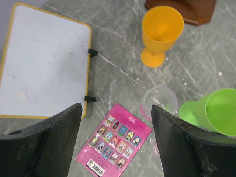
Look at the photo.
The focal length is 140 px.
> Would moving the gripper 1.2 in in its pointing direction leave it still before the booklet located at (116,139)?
Yes
